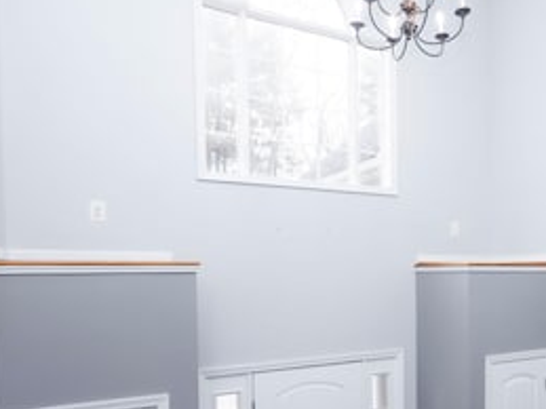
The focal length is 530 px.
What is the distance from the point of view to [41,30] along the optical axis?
3749 mm

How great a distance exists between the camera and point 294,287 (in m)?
4.03

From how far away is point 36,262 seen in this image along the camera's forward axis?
2.92 meters

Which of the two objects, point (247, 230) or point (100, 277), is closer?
point (100, 277)

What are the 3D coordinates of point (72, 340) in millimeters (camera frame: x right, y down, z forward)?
(-971, 714, 2920)

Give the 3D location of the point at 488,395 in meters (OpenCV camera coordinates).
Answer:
(1.63, 1.44, 3.64)

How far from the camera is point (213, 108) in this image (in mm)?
4204

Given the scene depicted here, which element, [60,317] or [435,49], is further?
[435,49]

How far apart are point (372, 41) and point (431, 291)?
7.01 feet

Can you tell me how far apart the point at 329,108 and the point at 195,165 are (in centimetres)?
126

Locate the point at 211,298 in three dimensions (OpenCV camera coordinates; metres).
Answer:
(-0.39, 0.67, 3.82)

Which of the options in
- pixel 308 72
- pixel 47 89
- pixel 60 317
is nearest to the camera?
pixel 60 317

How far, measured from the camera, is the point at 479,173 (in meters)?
4.77

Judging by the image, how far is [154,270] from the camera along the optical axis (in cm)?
309

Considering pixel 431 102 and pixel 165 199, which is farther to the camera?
pixel 431 102

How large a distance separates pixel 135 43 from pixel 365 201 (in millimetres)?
1900

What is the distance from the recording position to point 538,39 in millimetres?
4369

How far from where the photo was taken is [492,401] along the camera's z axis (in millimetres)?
3649

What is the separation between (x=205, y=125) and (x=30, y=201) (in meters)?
1.20

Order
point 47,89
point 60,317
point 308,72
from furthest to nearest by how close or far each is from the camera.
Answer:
point 308,72 → point 47,89 → point 60,317

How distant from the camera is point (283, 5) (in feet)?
14.7

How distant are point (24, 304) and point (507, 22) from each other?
4.34 m

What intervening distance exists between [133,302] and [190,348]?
1.29ft
